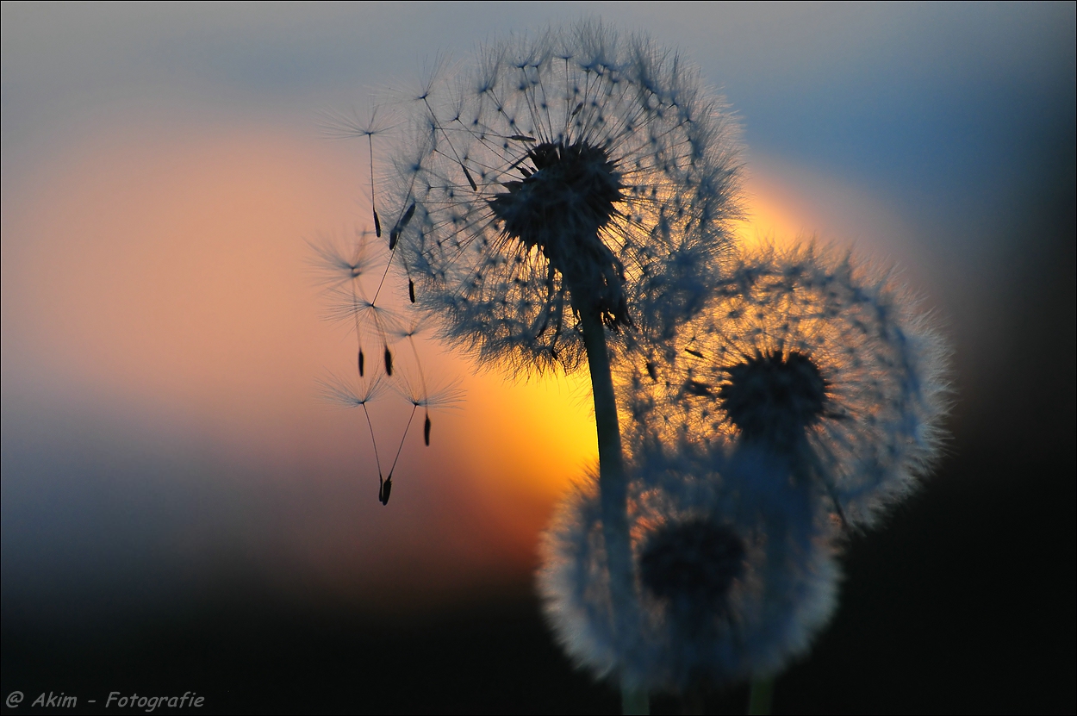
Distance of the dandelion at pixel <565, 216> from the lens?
Roughly 9.5 cm.

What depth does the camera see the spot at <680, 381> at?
Roughly 9.7 cm from the viewpoint.

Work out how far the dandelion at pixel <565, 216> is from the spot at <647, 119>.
The distance is about 2.2 cm.

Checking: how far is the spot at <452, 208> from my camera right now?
Its depth is about 10.5 cm.

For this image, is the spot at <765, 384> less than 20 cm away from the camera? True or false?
True

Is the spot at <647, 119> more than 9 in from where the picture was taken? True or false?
False

